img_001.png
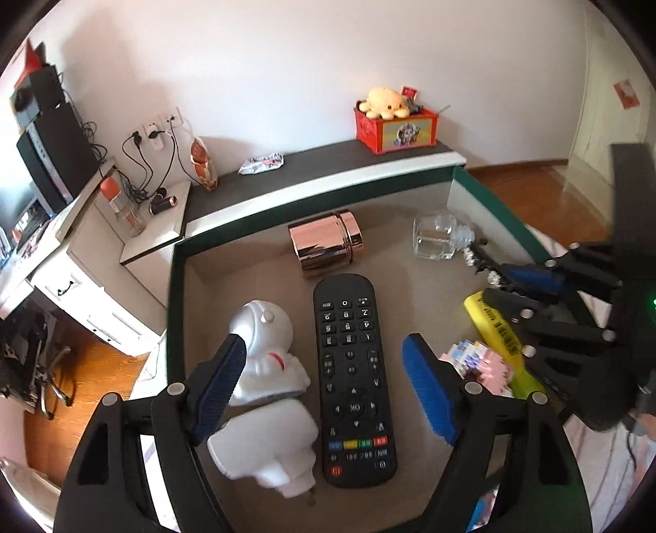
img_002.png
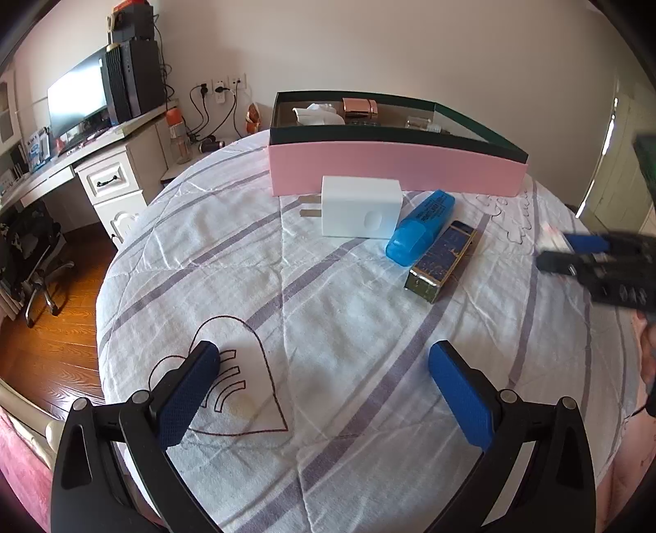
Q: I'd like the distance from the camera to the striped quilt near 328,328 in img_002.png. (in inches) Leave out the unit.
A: 4.6
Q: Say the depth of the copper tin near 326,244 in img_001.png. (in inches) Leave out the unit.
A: 7.3
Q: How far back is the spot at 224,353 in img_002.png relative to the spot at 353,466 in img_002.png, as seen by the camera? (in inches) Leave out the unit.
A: 1.3
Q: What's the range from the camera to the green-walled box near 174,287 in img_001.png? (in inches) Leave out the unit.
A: 6.5
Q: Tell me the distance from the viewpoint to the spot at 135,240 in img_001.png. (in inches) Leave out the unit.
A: 30.3
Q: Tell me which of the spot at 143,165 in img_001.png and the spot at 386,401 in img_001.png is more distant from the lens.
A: spot at 143,165 in img_001.png
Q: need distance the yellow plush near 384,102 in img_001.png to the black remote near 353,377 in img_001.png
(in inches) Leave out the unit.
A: 39.1
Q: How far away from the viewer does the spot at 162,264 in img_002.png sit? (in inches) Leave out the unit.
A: 5.6
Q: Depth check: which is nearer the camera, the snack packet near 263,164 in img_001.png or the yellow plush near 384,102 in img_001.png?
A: yellow plush
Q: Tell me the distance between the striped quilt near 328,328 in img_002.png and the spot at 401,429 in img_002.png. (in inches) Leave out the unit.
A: 2.3
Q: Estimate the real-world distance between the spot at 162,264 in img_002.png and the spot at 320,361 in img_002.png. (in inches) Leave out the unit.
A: 4.7
